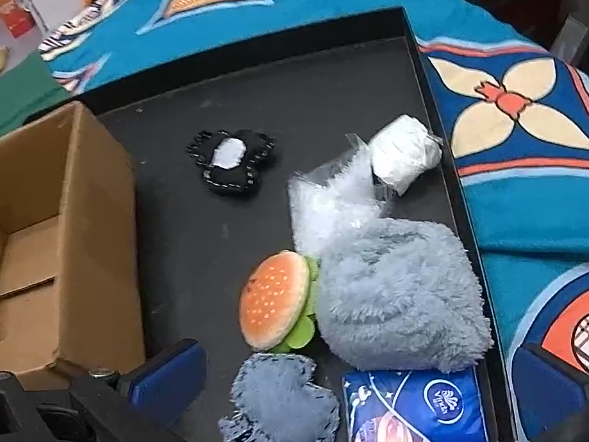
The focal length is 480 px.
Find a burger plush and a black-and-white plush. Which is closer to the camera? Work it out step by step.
Burger plush: pixel (274, 314), depth: about 25.1 cm
Black-and-white plush: pixel (228, 160), depth: about 33.3 cm
Comparison: 25.1 < 33.3
Closer to the camera: burger plush
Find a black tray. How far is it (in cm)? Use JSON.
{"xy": [320, 82], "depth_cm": 38.3}
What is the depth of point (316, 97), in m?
0.376
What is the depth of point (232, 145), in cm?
33.9
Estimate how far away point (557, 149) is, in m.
0.320
